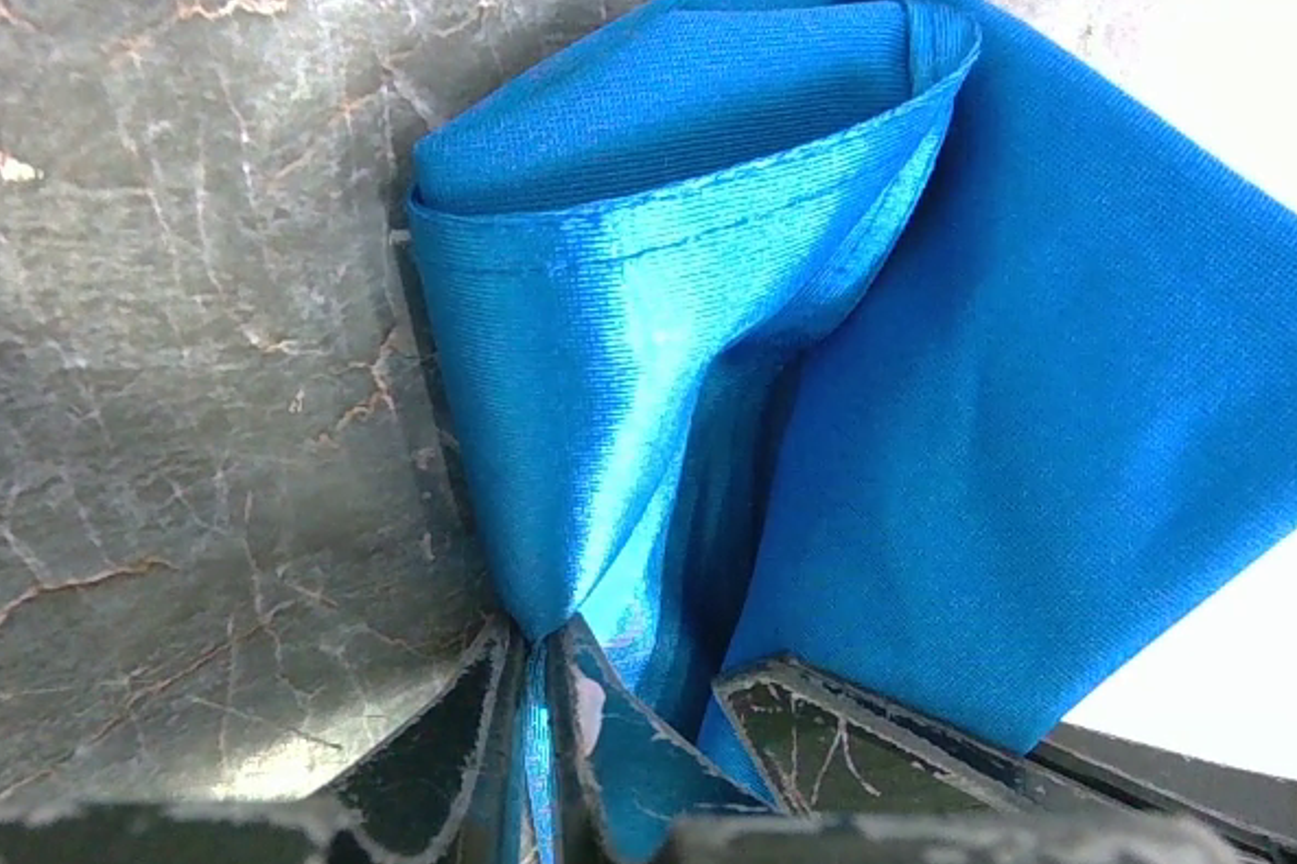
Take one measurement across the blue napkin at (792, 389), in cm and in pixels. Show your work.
True span ≈ 10.1 cm
Edges: (516, 616), (1139, 106)
Span in pixels = sqrt((1139 - 516)^2 + (616 - 106)^2) = 805 px
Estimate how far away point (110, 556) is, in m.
0.096
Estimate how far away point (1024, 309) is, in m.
0.122
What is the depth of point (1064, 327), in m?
0.119
